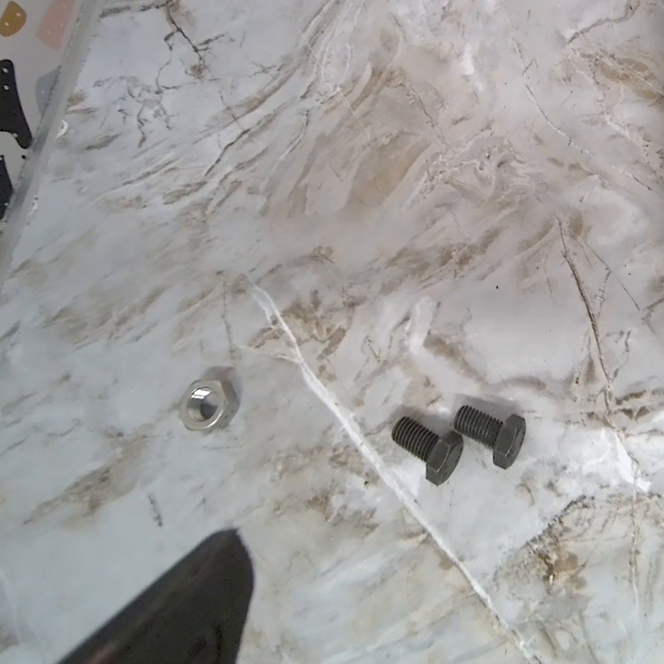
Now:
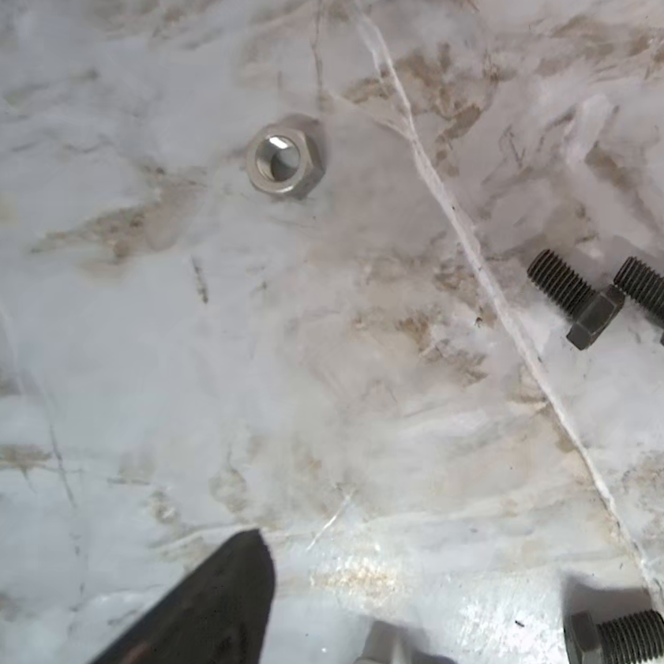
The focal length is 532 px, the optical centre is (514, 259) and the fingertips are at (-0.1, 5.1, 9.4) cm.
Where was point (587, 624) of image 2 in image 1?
out of view
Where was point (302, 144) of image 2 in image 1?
[219, 388]
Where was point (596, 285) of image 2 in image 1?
[442, 433]
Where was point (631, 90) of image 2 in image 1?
[446, 288]
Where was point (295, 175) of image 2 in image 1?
[217, 412]
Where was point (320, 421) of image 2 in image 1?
[257, 597]
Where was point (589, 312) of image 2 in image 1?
[433, 455]
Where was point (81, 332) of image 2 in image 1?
[66, 576]
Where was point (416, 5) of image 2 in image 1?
[291, 270]
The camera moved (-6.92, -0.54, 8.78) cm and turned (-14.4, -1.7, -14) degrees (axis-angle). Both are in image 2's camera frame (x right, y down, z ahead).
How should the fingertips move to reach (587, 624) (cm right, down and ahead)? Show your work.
In image 1: out of view, so can't triangulate
Estimated depth ≈ 18.2 cm
Right of the camera ≈ 2.5 cm
Down from the camera ≈ 11.6 cm
Offset = (right, down, depth) - fingertips = (2.5, 11.6, 18.2) - (-0.1, 5.1, 9.4) = (2.6, 6.5, 8.8) cm
If I closed now, would that point be between the fingertips? no
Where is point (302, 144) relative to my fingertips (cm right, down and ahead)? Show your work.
In image 1: (219, 388)
Lens distortion: small
Without the rotation = (219, 388) rotated by (14.4, 1.7, 14) degrees = (237, 182)
Parallax in x = 237 - 302 = -65 px
Pixels from centre = 237 - 514 = -277 px
Depth = (focal length × move right - pixels from centre × move ahead) / parallax = (532 × (-6.92) - (-277) × 8.78) / (-65) = (-3681.44 - (-2432.06)) / (-65) = -1249.38 / (-65) = 19.2 cm
Right of the camera ≈ -7.6 cm
Down from the camera ≈ -3.9 cm
Offset = (right, down, depth) - fingertips = (-7.6, -3.9, 19.2) - (-0.1, 5.1, 9.4) = (-7.5, -9.0, 9.8) cm
If I closed now, would that point be between the fingertips? no
